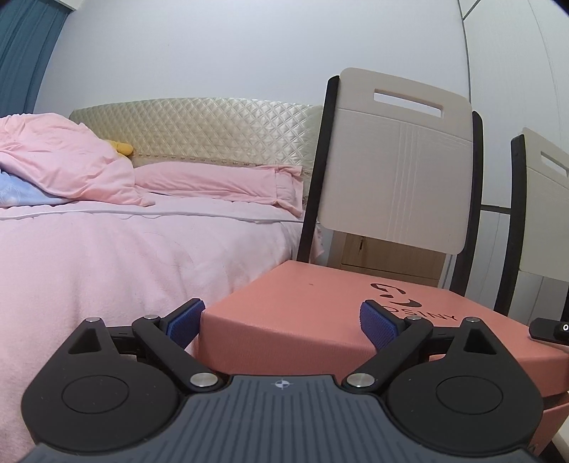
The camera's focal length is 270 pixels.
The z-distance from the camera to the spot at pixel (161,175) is 86 centimetres.
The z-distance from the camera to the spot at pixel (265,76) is 123 centimetres.
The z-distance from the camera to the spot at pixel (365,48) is 115 centimetres.
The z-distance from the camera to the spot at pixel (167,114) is 122 centimetres.
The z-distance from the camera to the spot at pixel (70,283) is 11 centimetres.
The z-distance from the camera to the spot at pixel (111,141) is 124 centimetres.
